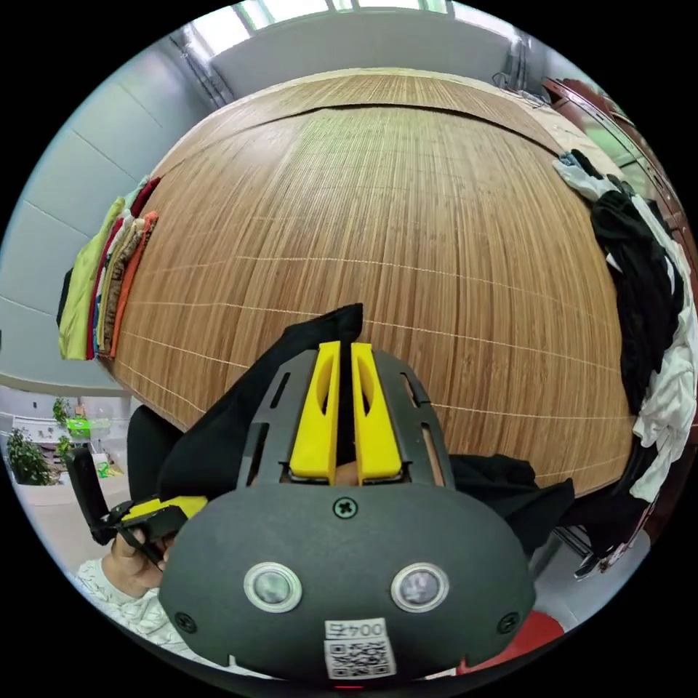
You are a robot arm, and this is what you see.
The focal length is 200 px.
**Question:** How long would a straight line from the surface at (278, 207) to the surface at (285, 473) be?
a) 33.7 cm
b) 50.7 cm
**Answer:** a)

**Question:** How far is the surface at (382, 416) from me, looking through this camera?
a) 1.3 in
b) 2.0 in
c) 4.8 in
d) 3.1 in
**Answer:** d)

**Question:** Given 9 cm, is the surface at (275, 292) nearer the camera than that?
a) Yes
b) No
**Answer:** b)

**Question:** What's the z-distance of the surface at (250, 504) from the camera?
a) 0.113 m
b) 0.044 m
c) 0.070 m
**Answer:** b)

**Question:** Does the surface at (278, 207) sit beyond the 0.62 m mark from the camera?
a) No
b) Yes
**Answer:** a)

